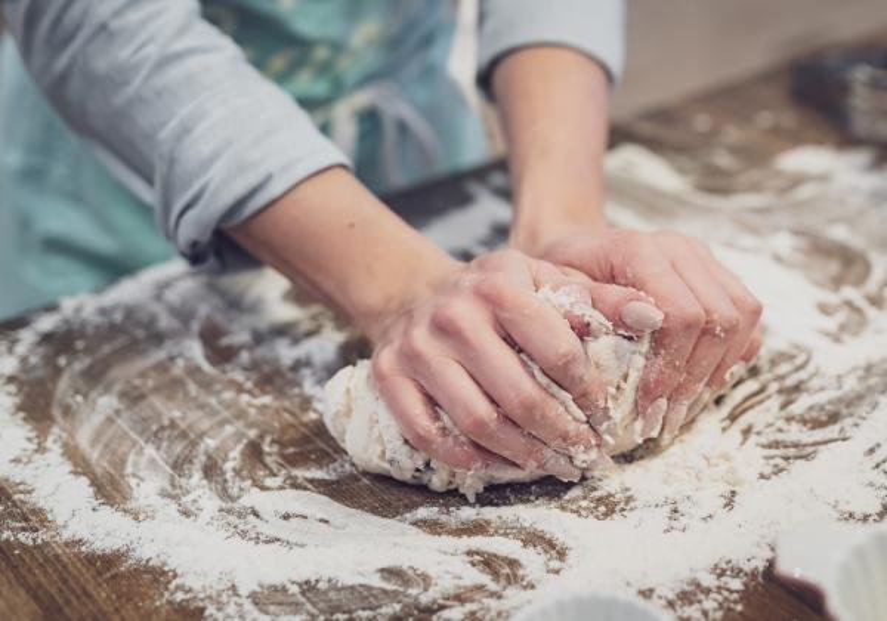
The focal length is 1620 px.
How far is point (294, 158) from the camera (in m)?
1.05
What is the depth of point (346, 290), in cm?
105.2
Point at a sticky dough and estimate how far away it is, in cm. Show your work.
Pixel: (419, 467)
Edges: (342, 444), (637, 379)
Apparent span = sqrt((637 - 342)^2 + (444 - 379)^2) = 302 px
Actual span ≈ 18.0 cm
Distance = focal length * actual span / apparent span = 1620 * 18.0 / 302 = 96.6 cm
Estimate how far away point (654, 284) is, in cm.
96.4
